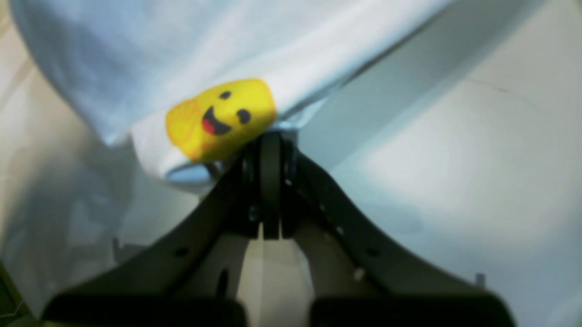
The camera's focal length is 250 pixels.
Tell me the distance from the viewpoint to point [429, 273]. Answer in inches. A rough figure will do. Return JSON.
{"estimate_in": 2}
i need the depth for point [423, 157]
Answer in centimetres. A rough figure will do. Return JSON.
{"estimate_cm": 13}
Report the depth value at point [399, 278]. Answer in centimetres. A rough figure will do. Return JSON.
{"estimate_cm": 5}
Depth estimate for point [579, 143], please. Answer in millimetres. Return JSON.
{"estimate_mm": 112}
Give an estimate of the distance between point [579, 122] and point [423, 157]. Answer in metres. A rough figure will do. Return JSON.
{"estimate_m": 0.07}
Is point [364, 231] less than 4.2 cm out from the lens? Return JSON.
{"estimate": false}
